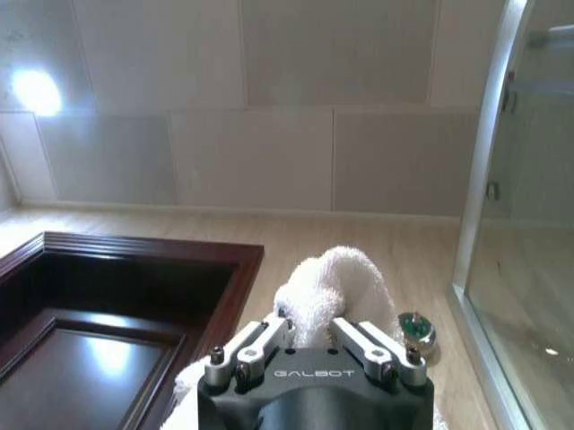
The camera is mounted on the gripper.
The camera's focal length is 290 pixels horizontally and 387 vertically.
How far is the spot at pixel x=528, y=305 from me, looking through this camera? Tell me briefly.

Somewhere near 562 mm.

Quick one: depth of the spot at pixel x=151, y=160? Answer in a sentence.

I'd say 1142 mm.

How far is the spot at pixel x=187, y=266 from me, looking through this camera? Tell me briefly.

Roughly 886 mm from the viewpoint.

The spot at pixel x=291, y=224: more than 540 mm from the lens or not?

Yes.

Need depth of the spot at pixel x=17, y=305 from the camera. Answer in a sentence.

The camera is 894 mm from the spot at pixel x=17, y=305.

From the camera, how far is the spot at pixel x=317, y=141? Answer in a sentence.

That's 1020 mm.

Distance of the spot at pixel x=151, y=160 relative to the spot at pixel x=317, y=141? Tell me briefly.

Around 651 mm.

